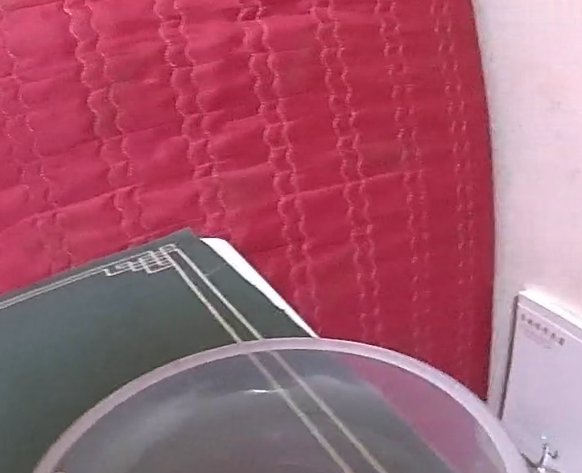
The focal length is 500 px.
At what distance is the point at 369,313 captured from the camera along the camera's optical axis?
2.438 ft

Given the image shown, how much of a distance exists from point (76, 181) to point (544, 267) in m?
0.72

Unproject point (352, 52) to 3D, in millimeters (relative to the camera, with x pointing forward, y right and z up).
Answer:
(648, 88, 255)

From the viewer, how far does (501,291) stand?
0.87m

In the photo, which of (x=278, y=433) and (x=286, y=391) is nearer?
(x=278, y=433)

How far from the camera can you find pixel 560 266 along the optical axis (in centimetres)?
73.5

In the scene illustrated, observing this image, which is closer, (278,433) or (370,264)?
(278,433)

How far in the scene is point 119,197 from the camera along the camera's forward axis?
571 mm

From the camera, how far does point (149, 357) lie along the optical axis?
0.35 m

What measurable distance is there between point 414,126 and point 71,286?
1.695 ft

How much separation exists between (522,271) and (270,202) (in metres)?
0.47

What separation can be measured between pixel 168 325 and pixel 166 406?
0.463 feet

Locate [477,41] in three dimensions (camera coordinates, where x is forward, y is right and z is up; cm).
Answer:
(73.8, 30.8, 33.6)

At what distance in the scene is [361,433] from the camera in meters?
0.25

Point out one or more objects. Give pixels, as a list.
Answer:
- clear plastic bowl (382, 365)

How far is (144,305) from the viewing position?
1.411ft

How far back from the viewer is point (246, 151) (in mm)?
624

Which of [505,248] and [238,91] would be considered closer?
[238,91]
